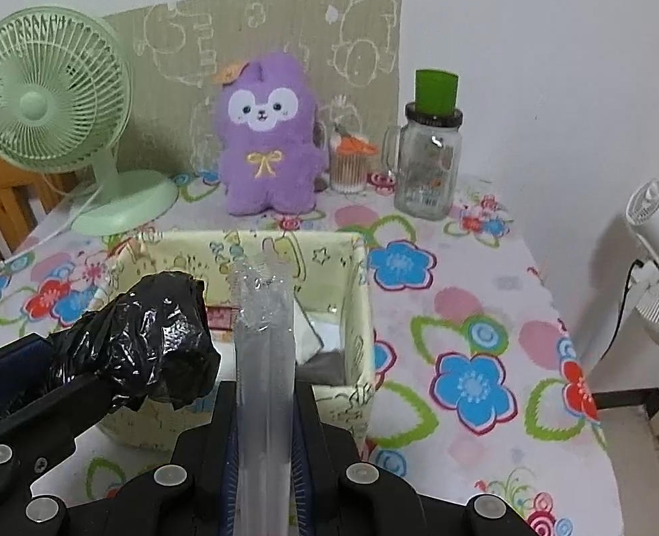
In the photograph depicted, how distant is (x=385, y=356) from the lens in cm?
35.5

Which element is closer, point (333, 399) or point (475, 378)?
point (333, 399)

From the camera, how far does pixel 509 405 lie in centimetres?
31.4

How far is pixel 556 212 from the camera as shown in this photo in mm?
669

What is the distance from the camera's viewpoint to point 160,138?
0.607 m

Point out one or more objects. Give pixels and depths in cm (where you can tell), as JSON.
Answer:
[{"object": "green lid", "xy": [436, 93], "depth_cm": 43.9}, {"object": "flowered tablecloth", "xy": [467, 300], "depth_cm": 41.3}, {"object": "pale yellow fabric box", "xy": [360, 300], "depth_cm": 27.1}, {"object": "purple plush toy", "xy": [266, 139], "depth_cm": 49.3}, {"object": "clear air-cushion wrap", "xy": [262, 368]}, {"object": "green desk fan", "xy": [51, 105], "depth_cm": 34.5}]

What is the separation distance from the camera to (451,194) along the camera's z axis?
1.670ft

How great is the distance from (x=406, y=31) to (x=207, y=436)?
1.892ft

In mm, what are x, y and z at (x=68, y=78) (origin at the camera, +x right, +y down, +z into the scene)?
(-262, -205, 337)

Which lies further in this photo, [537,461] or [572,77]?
[572,77]

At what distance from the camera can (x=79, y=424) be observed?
100 mm

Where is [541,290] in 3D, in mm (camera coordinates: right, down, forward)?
(244, 22, 429)

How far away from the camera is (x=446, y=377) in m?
0.337

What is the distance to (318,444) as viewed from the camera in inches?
3.48

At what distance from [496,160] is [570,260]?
28.5cm

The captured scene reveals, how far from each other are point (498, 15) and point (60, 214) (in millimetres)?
730

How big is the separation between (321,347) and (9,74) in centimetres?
43.1

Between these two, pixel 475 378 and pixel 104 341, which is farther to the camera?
pixel 475 378
